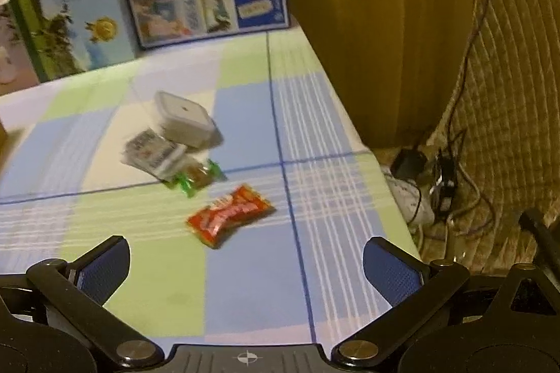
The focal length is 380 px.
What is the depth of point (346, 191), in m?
0.338
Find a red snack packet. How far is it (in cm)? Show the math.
Location: (240, 207)
Edges: (197, 235), (259, 195)
Span in the image = sqrt((259 - 197)**2 + (235 - 195)**2) = 74 px
Real span ~ 6.6 cm
Depth = focal length * real span / span in the image = 380 * 6.6 / 74 = 33.9 cm
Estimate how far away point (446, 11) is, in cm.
75.8
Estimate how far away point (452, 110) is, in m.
0.798
